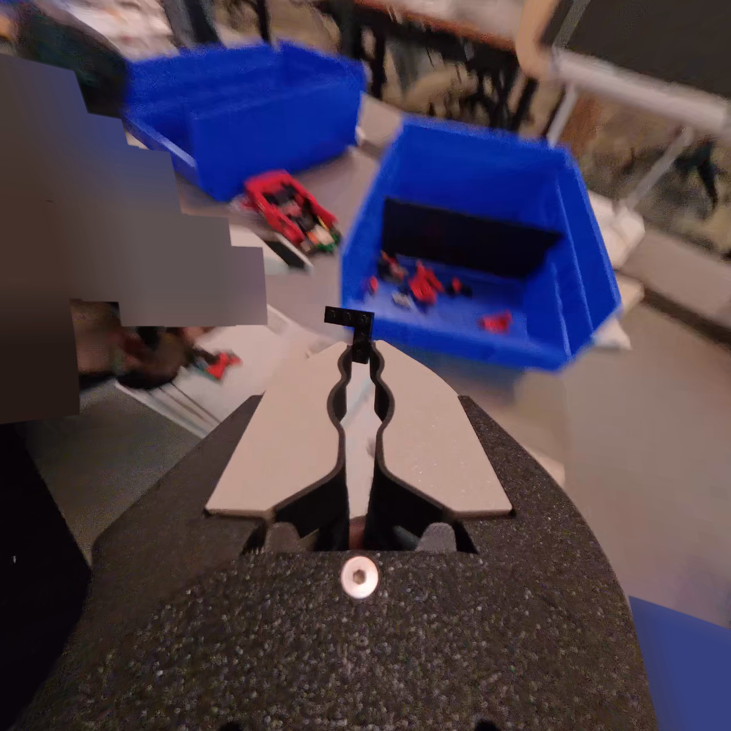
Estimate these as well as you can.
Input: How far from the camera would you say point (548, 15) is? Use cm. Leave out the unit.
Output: 36.1
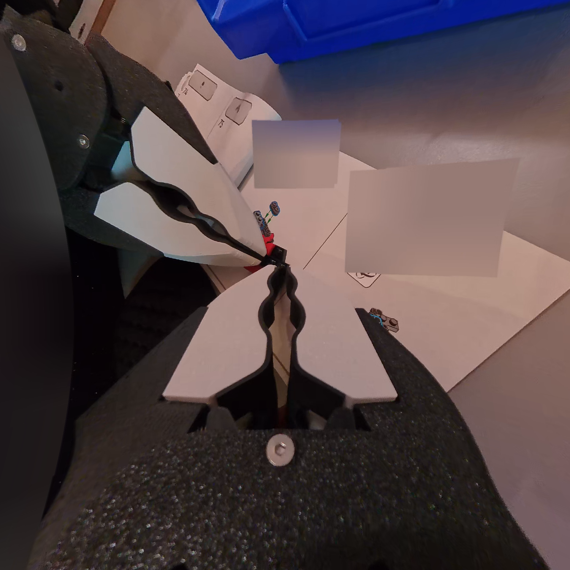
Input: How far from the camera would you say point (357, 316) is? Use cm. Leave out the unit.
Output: 9.0
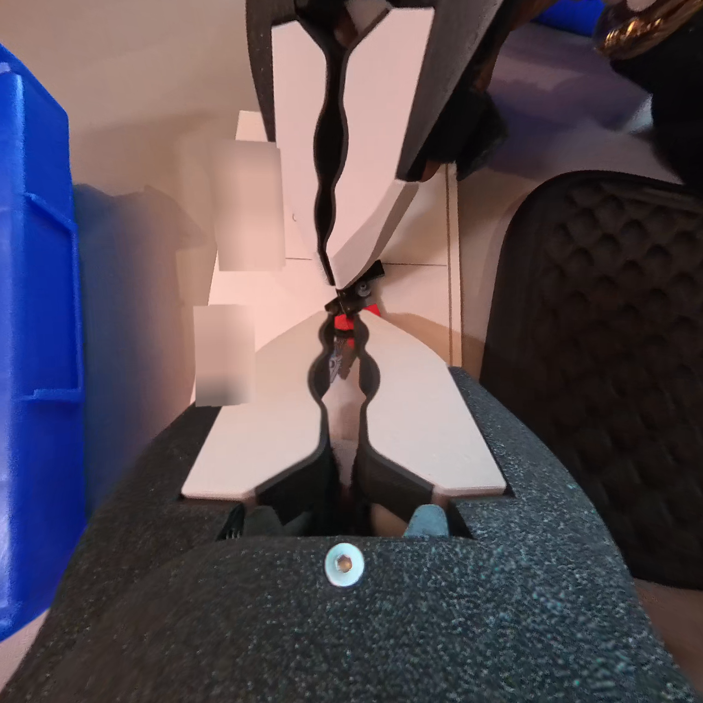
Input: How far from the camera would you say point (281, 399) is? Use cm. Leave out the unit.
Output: 8.6
